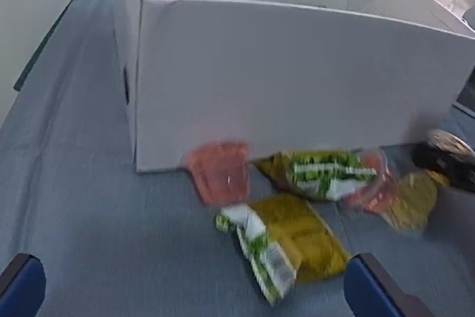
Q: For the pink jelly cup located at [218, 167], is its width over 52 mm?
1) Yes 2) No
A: 2
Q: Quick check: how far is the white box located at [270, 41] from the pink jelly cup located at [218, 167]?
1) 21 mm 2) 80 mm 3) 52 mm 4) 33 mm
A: 2
